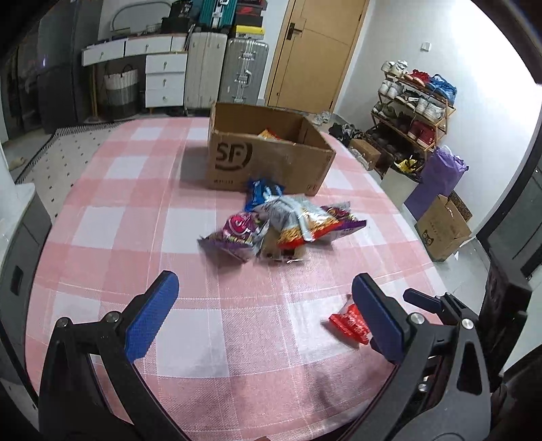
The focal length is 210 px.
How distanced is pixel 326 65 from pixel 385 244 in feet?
10.30

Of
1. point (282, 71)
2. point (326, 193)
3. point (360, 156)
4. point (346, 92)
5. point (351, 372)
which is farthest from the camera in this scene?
point (346, 92)

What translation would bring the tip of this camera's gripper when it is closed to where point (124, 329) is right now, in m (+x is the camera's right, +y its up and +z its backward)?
(-0.050, -0.005, 0.076)

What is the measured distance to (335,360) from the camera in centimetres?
20.3

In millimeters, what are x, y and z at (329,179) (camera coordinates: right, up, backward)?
(166, 100, -498)

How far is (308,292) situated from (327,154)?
236 millimetres

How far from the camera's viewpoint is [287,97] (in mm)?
2686

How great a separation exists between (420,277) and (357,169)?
37.8 cm

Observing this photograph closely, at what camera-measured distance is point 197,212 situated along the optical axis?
0.34 metres

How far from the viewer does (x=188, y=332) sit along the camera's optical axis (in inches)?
7.95

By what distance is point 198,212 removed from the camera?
337 mm

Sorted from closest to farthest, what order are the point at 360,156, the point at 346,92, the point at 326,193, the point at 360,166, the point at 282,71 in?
the point at 326,193
the point at 360,166
the point at 360,156
the point at 282,71
the point at 346,92

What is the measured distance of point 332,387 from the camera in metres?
0.18

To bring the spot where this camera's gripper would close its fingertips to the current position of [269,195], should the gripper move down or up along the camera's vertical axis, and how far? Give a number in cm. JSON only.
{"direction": "up", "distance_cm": 7.6}

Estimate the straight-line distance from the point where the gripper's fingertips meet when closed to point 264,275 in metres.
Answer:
0.15

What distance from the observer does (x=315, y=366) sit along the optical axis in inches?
7.74

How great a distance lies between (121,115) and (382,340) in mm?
2487

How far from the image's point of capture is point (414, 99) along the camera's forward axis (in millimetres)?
1507

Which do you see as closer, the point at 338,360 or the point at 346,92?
the point at 338,360

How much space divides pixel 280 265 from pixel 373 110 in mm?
2689

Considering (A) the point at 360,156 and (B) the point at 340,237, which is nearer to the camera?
(B) the point at 340,237

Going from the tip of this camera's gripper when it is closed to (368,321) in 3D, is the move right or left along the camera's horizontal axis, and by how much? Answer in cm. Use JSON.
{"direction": "right", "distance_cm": 5.1}

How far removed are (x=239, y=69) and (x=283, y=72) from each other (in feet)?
3.52

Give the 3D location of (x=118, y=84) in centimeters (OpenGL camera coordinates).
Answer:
(-144.2, 133.0, -135.8)

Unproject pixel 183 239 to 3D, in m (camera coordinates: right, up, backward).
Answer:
(-0.119, -0.030, -0.294)

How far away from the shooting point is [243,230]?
260 millimetres

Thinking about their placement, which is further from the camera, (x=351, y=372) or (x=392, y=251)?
(x=392, y=251)
